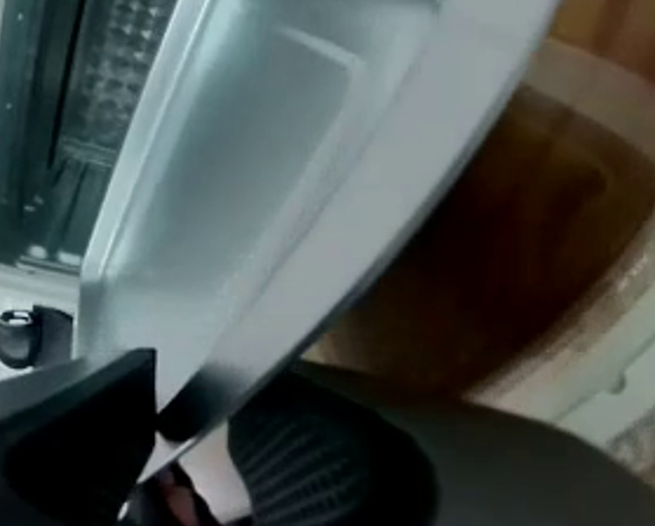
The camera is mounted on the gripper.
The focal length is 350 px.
Prompt: From the camera, how far is point (132,95)?
Response: 0.370 metres

Prompt: From the camera, how far is point (120,81)?
Response: 0.349 metres

Prompt: From the camera, how far is point (80,104)?
Response: 0.344 metres

Prompt: From the camera, how far is point (26,355)?
Response: 0.884 metres

Prompt: From the camera, how far is point (55,332)?
Response: 0.834 metres

Prompt: From the camera, how far is point (24,344)?
Response: 0.840 metres

Prompt: Distance of point (97,41) from the lens?
Response: 0.299 metres

